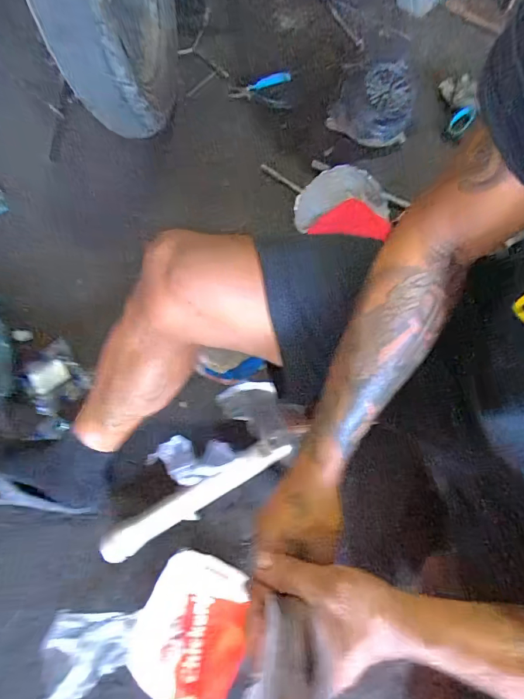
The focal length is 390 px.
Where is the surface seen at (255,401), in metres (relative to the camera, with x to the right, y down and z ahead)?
(-0.012, 0.090, 0.672)

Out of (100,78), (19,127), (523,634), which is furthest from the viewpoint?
(19,127)

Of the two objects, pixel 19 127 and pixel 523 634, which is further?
pixel 19 127

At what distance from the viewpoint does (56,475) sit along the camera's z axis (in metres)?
0.596

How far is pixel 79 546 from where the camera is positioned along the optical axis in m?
0.645

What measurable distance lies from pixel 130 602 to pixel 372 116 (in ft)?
3.132

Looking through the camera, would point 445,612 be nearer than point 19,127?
Yes

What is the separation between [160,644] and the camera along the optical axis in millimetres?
570

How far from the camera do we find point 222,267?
1.252 ft

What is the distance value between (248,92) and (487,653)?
95.6 centimetres

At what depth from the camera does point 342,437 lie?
336mm

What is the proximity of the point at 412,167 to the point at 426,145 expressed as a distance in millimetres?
51

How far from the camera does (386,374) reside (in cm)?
32.8

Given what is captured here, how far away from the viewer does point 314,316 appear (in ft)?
1.325

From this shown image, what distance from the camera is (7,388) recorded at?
26.95 inches

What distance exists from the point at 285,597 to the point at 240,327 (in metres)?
0.238

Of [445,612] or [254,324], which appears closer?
[445,612]

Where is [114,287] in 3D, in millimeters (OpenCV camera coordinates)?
(-299, -125, 795)

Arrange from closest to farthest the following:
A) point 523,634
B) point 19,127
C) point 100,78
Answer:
point 523,634 < point 100,78 < point 19,127

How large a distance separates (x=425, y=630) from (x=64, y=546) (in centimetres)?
59.2

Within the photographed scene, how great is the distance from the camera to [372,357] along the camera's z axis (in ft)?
1.065

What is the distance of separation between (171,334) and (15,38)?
0.912 meters

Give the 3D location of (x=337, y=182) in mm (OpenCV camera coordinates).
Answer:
(150, -330, 777)
